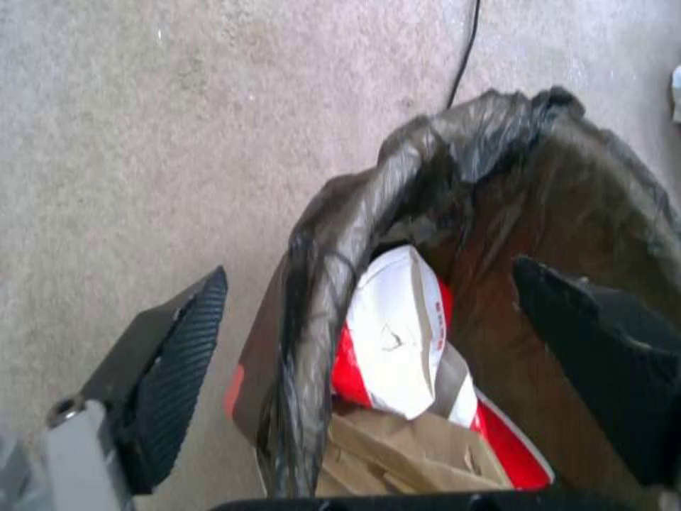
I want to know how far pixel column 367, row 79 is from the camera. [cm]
approx. 47.7 cm

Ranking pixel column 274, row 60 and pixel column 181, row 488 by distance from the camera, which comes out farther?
pixel column 274, row 60

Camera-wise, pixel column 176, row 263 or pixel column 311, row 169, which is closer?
pixel column 176, row 263

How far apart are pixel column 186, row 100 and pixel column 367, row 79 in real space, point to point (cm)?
approx. 23.5 cm

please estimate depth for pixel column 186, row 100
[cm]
approx. 39.8 cm

